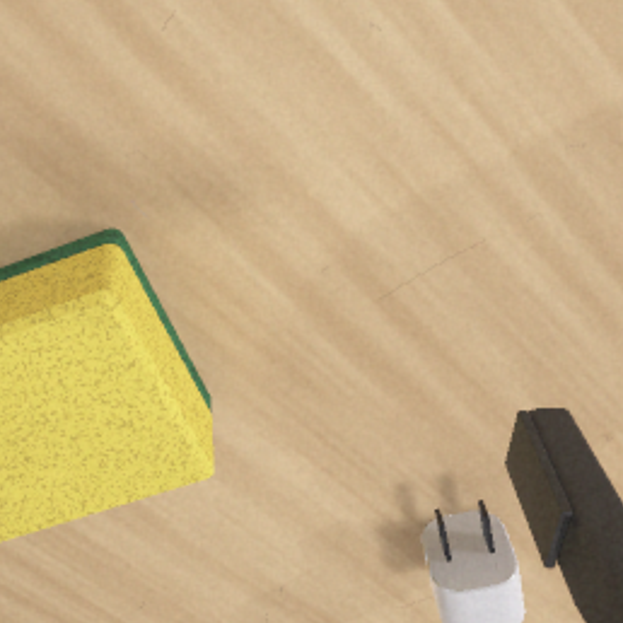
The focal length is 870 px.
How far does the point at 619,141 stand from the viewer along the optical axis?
21.3cm

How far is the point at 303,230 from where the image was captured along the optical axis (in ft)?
0.713

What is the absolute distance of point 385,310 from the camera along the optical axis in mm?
236

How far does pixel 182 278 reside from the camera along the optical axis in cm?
22.2

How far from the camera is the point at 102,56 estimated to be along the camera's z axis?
184 millimetres

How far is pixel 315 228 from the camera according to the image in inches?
8.56

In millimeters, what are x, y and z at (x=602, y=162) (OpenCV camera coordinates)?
(70, -36, 216)

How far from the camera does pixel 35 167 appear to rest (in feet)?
0.648

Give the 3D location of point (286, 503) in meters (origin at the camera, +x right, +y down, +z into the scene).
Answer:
(-0.009, 0.058, 0.276)

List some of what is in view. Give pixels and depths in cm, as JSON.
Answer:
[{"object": "plug", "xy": [474, 573], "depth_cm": 26.9}, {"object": "sponge", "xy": [3, 402], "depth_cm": 20.1}]

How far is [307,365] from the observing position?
24.4 centimetres
